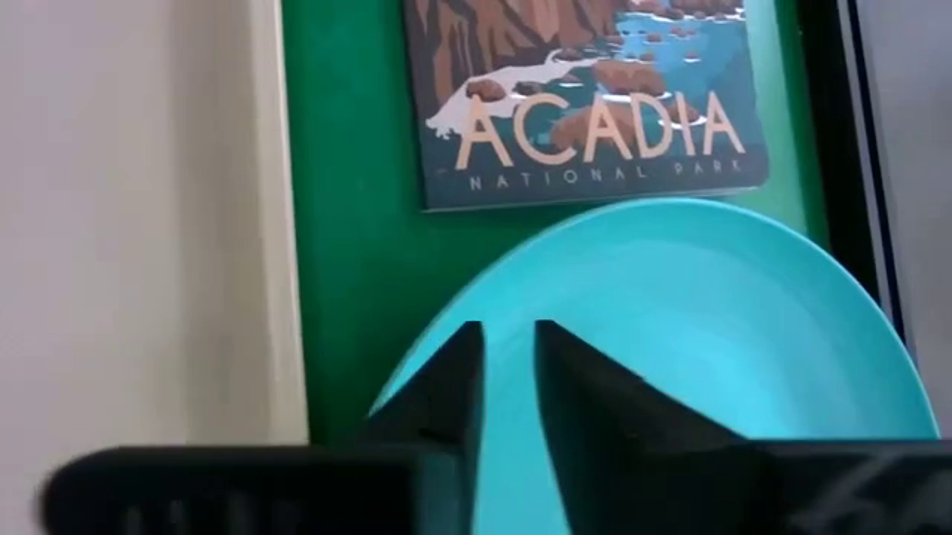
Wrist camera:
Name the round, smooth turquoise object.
A plate or shallow dish
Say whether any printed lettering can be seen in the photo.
Yes, there is printed lettering in the photo.
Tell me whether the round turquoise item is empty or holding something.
The visible part of it is empty.
What is the lateral distance, with direction, from the gripper tips to the plate @ (x=699, y=342)?
Right: 82 millimeters
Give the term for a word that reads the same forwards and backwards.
A palindrome
Give the lateral move that would center the gripper on the picture card @ (x=586, y=97).
Right: 33 millimeters
